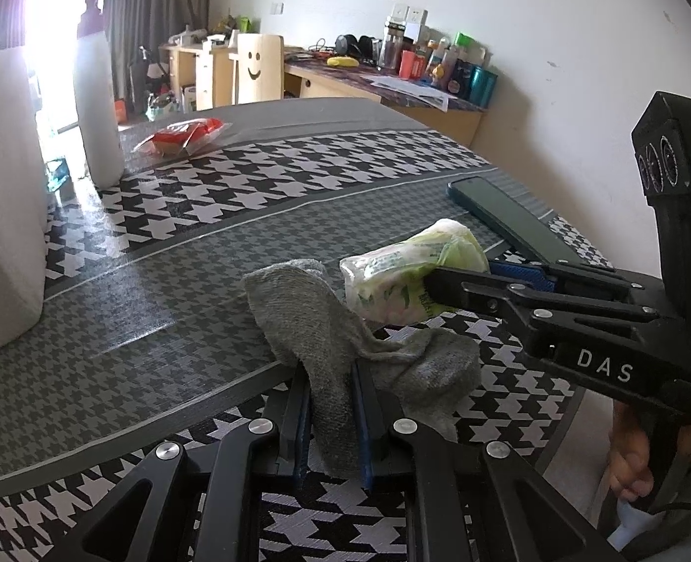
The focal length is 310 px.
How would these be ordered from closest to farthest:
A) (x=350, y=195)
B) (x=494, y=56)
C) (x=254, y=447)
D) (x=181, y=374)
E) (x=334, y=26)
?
1. (x=254, y=447)
2. (x=181, y=374)
3. (x=350, y=195)
4. (x=494, y=56)
5. (x=334, y=26)

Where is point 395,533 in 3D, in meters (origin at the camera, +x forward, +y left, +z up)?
(0.091, -0.022, -0.101)

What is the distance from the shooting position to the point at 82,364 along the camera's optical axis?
0.107 m

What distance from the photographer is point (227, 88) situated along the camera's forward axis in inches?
53.13

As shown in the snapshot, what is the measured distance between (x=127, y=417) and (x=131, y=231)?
0.440 ft

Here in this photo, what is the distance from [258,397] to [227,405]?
0.015m

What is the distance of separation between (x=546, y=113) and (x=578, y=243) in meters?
0.765

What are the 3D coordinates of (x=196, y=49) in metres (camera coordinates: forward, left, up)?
(1.278, 0.870, 1.405)

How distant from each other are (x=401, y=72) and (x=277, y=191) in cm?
100.2

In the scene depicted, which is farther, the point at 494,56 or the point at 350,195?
the point at 494,56

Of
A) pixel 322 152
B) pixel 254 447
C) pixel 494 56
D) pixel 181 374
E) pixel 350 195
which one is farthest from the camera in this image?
pixel 494 56

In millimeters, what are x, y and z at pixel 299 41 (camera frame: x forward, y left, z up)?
(1422, 257, 1461)

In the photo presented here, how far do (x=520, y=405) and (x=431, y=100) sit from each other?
766 millimetres

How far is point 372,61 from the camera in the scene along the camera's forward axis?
98.4 cm

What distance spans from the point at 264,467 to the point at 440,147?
439 millimetres

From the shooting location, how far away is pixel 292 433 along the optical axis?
0.245 feet

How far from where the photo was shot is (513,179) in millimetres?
377

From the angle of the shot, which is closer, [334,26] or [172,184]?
[172,184]

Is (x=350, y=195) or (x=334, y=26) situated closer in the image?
(x=350, y=195)

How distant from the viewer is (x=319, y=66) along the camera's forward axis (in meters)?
0.783

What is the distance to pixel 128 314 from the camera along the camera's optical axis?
13.3 centimetres

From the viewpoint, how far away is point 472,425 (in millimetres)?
130

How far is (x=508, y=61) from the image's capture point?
738 millimetres
